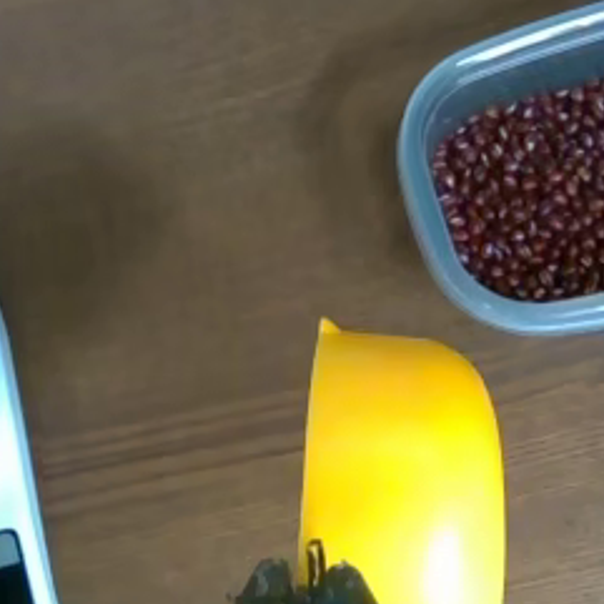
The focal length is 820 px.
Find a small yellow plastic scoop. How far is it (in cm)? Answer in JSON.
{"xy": [404, 517], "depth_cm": 10.5}
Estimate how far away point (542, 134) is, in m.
0.339
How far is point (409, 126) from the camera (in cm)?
31.3
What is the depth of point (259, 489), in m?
0.362
